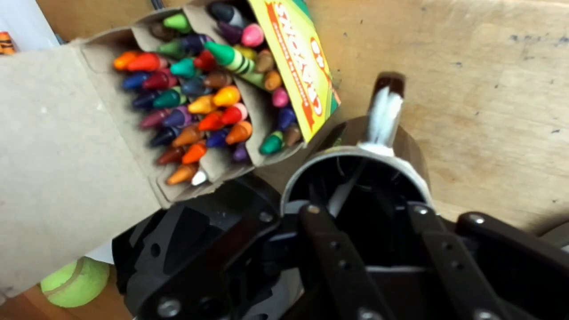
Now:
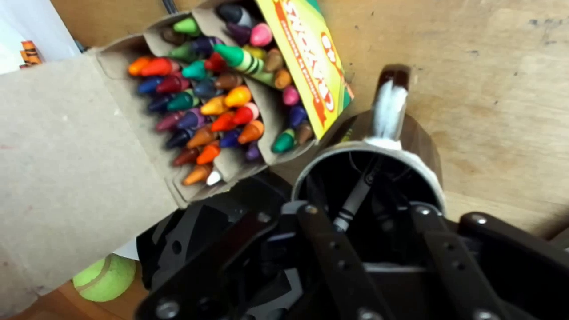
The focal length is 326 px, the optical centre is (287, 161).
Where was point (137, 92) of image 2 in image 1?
[122, 87]
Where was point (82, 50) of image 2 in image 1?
[62, 43]
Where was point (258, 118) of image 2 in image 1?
[247, 119]
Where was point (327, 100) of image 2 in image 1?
[315, 104]
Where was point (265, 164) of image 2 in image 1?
[252, 166]
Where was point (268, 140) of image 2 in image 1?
[256, 141]
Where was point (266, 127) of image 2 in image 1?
[255, 128]
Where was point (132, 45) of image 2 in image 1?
[118, 38]
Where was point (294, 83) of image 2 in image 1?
[284, 85]
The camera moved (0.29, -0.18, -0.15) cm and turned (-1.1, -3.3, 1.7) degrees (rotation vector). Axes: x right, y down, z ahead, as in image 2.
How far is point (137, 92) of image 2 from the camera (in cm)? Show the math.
Same point in image 1: (122, 87)
Lens distortion: small
With the camera's turn undone = (122, 87) rotated by (1.1, 3.3, -1.7) degrees = (142, 87)
Parallax in x = 142 - 137 = 5 px, too small to triangulate
Estimated depth ~ 14.1 cm
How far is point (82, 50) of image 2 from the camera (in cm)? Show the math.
Same point in image 1: (62, 43)
Lens distortion: small
With the camera's turn undone = (62, 43) rotated by (1.1, 3.3, -1.7) degrees = (84, 47)
Parallax in y = 47 - 50 = -3 px, too small to triangulate
Estimated depth ~ 29.0 cm
